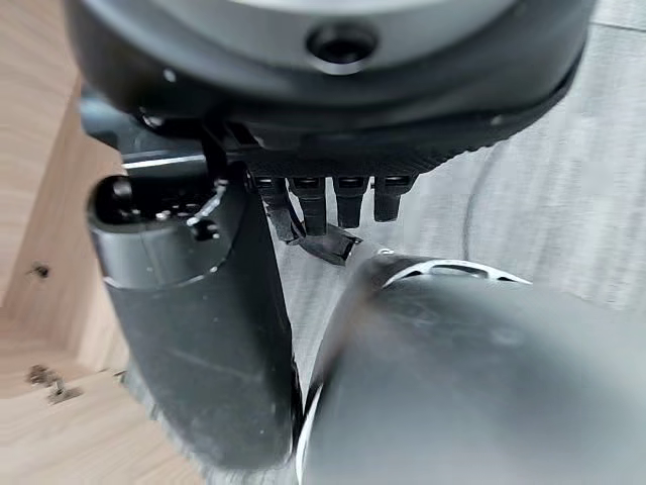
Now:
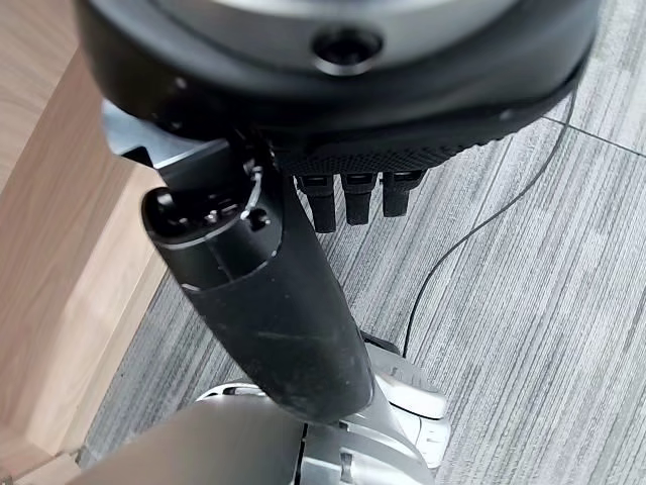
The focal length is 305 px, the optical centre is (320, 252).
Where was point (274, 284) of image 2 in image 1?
on the gripper
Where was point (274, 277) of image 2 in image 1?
on the gripper
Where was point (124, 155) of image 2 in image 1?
on the gripper
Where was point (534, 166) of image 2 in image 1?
hidden
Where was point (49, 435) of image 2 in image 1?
[95, 356]
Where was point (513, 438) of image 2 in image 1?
hidden
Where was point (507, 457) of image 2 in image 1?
hidden
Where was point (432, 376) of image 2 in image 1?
hidden
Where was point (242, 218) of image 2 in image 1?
moved
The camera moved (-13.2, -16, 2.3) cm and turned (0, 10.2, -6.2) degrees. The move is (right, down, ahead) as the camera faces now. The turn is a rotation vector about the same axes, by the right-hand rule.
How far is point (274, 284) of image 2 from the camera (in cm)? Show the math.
Same point in image 1: it moves with the camera, so can't triangulate
Estimated depth ≈ 8.0 cm
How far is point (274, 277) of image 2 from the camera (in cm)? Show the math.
Same point in image 1: it moves with the camera, so can't triangulate
Estimated depth ≈ 7.9 cm
